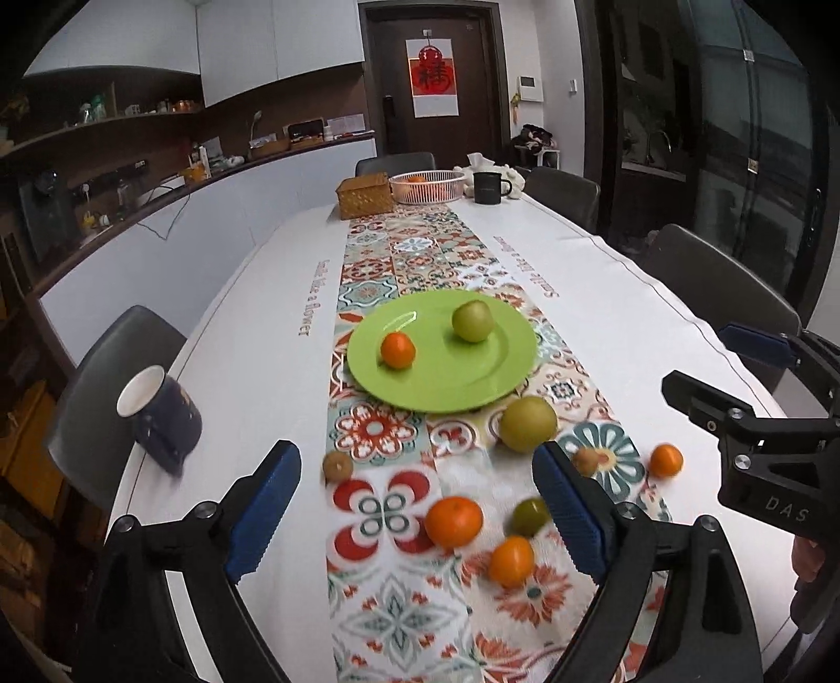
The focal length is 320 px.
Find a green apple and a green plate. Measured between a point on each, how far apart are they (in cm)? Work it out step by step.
Green apple: at (473, 321), depth: about 36.3 cm
Green plate: at (447, 389), depth: about 32.9 cm
Difference in the image plane: about 8.1 cm
Depth difference = 36.3 - 32.9 = 3.4 cm
Straight-line distance = sqrt(difference in the image plane^2 + depth difference^2) = sqrt(8.1^2 + 3.4^2) = 8.8 cm
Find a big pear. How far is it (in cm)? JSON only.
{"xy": [526, 424], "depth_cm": 24.7}
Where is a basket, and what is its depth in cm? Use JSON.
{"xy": [428, 187], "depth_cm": 88.8}
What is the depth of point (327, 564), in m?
0.209
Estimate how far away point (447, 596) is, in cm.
18.5
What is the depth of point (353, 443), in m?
0.298
